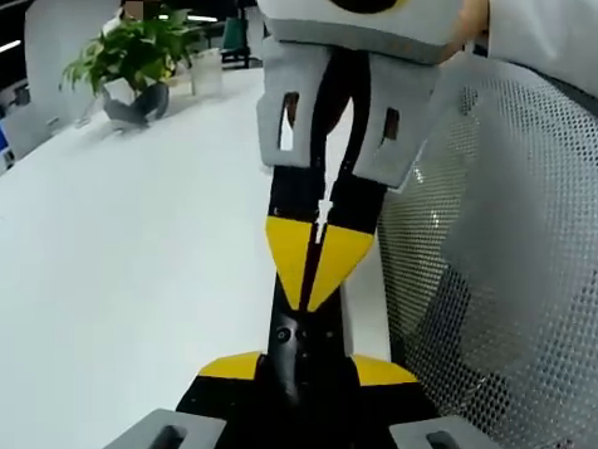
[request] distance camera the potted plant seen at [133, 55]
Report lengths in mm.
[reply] 449
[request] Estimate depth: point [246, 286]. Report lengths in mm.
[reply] 174
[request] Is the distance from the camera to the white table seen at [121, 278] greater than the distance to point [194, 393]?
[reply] yes
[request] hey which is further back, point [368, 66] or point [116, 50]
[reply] point [116, 50]
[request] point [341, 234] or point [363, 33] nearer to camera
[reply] point [363, 33]
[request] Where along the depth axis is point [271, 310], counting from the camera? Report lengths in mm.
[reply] 153
